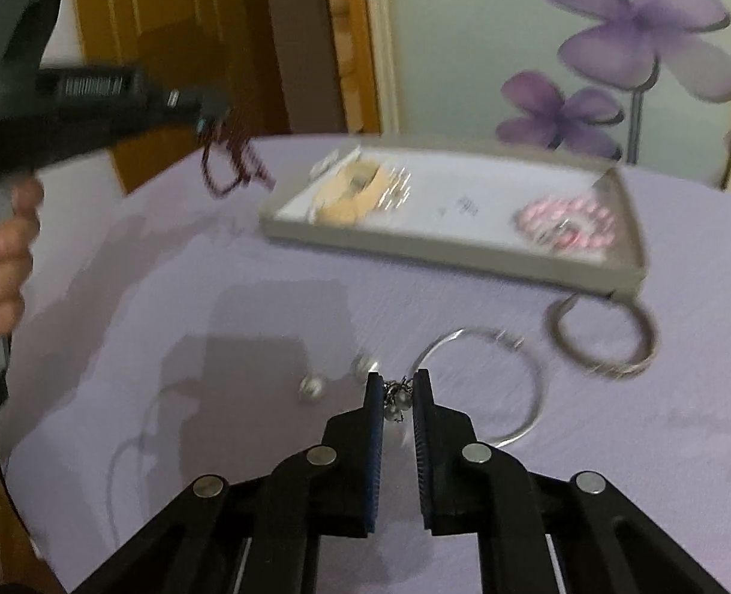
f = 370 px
Is the spot at pixel (337, 560) farther from the camera than the spot at pixel (117, 408), or is it the other way around?
Answer:
spot at pixel (117, 408)
Check whether the distance from the camera to the spot at pixel (319, 276) is below 0.13 m. Answer yes or no.
Answer:
No.
For the log: distance between the spot at pixel (337, 560) and the spot at pixel (405, 270)? I need it in metres. Leave out the unit.
Answer:
0.182
Which of the spot at pixel (405, 270) or the spot at pixel (343, 379) is the shorter distance from the camera?
Answer:
spot at pixel (343, 379)
distance the spot at pixel (343, 379) and the spot at pixel (319, 276)
I need it in metres. Leave out the unit.
Answer:
0.091
The spot at pixel (195, 414) is how far from the spot at pixel (589, 371)? I need it in metres. Leave out the unit.
Answer:
0.213
how far away is the spot at pixel (589, 371) from the camera in this shot
I need it in metres. Leave out the unit.
Answer:
0.165
